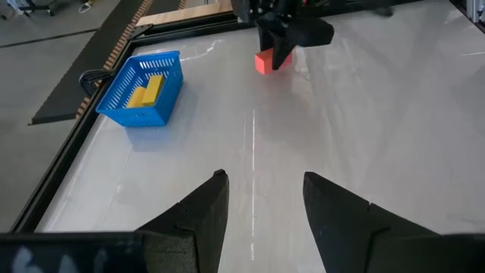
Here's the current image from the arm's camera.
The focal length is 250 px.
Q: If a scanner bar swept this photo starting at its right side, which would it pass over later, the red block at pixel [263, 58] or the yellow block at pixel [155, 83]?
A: the yellow block
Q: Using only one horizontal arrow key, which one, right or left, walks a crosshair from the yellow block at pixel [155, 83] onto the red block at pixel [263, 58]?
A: right
